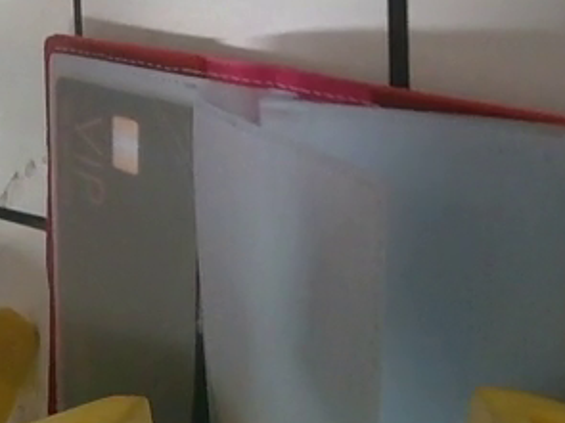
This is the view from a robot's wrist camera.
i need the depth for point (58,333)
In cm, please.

19.5 cm

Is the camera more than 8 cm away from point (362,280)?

yes

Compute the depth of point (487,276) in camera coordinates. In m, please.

0.097 m

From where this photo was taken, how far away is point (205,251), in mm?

140 mm

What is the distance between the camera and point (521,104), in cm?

9.7 cm

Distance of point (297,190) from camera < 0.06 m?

no

